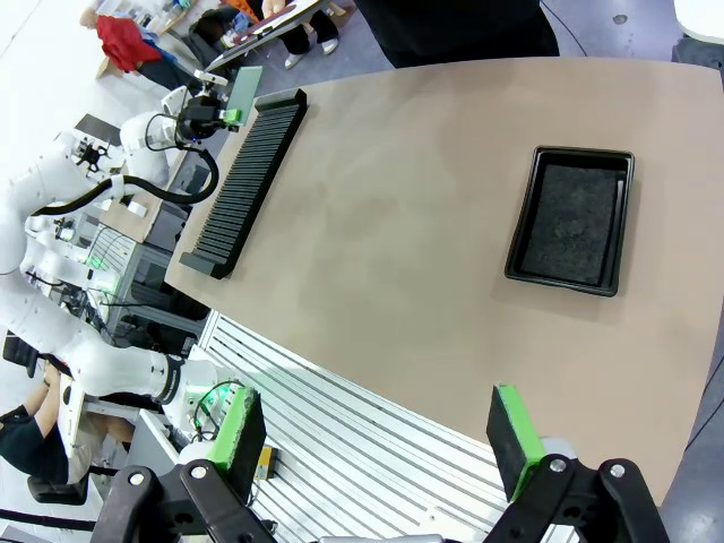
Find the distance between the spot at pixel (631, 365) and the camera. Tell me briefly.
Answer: Measured from the camera, the spot at pixel (631, 365) is 378mm away.
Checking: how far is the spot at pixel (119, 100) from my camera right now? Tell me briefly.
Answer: The spot at pixel (119, 100) has a depth from the camera of 4190mm.
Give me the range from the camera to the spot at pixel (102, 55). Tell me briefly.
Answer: From the viewpoint of this photo, the spot at pixel (102, 55) is 3778mm away.
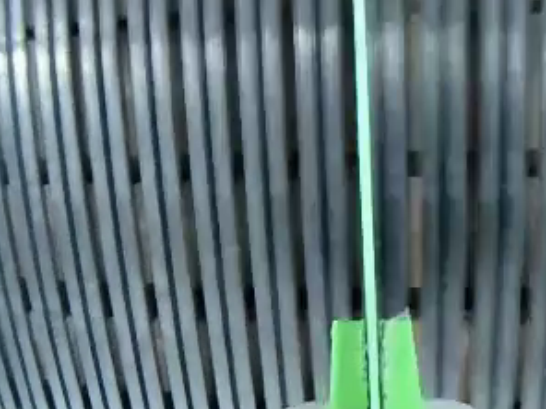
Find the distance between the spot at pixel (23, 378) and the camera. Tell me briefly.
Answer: Measured from the camera, the spot at pixel (23, 378) is 229mm away.
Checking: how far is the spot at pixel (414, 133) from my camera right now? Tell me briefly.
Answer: The spot at pixel (414, 133) has a depth from the camera of 173mm.
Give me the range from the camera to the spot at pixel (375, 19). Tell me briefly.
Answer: From the viewpoint of this photo, the spot at pixel (375, 19) is 167mm away.
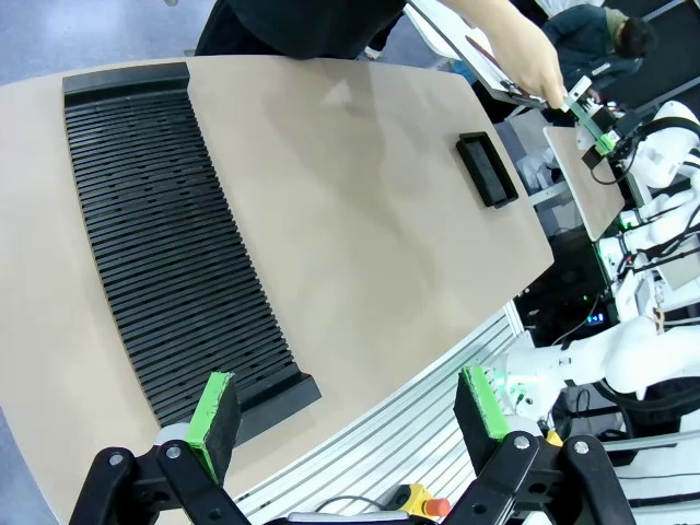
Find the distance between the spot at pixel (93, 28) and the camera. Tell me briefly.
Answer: Measured from the camera, the spot at pixel (93, 28) is 1301mm away.
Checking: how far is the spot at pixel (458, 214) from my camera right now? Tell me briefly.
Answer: The spot at pixel (458, 214) has a depth from the camera of 793mm.
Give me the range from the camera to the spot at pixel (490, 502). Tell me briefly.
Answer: From the viewpoint of this photo, the spot at pixel (490, 502) is 76mm away.
